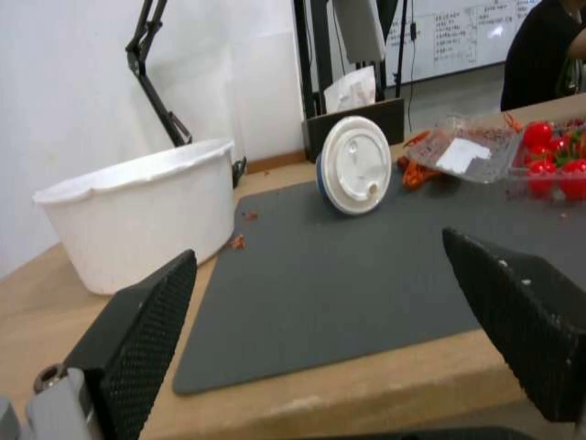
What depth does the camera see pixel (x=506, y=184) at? Looks like 325 mm.
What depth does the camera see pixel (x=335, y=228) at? Looks like 364 mm.
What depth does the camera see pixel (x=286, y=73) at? Looks like 703 mm.
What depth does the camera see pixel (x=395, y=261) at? Looks like 277 mm.
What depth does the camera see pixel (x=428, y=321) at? Looks like 208 mm.
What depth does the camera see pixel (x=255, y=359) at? Looks like 214 mm.
